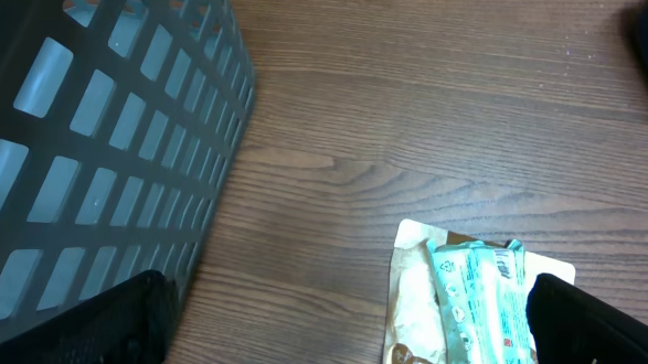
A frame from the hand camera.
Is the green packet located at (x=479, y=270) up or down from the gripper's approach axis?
down
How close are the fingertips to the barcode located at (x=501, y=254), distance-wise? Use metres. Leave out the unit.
0.241
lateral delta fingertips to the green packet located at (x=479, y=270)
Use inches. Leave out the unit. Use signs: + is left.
-4.3
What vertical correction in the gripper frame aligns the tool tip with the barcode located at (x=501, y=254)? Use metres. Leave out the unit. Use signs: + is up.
-0.122
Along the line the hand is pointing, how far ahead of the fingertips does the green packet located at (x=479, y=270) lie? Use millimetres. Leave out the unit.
148
